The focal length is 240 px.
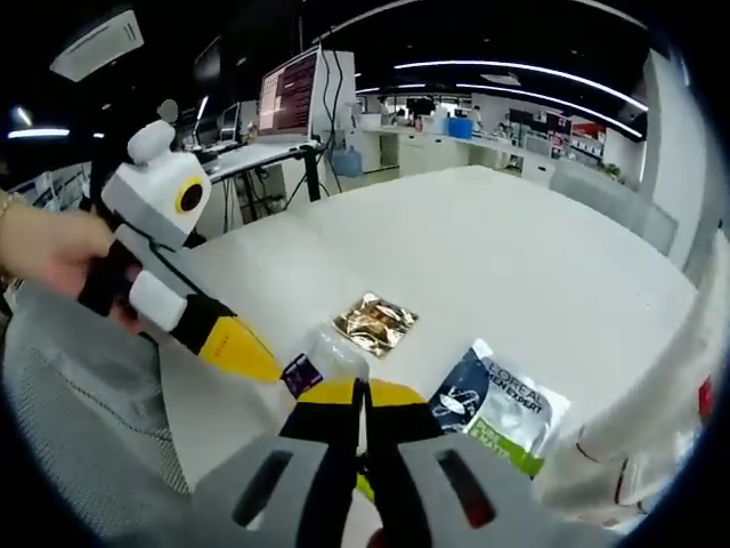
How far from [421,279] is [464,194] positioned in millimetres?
382

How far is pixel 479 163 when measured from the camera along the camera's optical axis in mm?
2518

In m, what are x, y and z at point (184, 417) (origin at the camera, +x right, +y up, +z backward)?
(-0.157, -0.127, -0.138)

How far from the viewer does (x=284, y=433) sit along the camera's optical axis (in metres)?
0.061

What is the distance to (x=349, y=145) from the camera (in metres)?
3.273

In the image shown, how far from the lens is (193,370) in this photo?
18.0 centimetres

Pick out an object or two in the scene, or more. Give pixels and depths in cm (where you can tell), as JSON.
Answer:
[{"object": "gold sachet", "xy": [375, 322], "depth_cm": 23.2}, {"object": "white table", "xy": [536, 251], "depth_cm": 32.7}, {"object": "small clear bottle", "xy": [323, 360]}]

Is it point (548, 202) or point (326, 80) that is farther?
point (326, 80)

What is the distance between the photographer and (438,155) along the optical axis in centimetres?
230.2

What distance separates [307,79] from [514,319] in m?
0.579

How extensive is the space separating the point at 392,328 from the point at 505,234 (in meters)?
0.297

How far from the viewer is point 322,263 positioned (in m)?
0.321

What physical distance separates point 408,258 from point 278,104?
21.53 inches

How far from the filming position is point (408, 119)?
3276 mm

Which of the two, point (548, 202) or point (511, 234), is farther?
point (548, 202)

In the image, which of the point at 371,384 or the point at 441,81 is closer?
the point at 371,384

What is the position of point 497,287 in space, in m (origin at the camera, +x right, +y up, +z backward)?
(0.167, -0.017, -0.263)

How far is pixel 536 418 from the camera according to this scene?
0.127 m
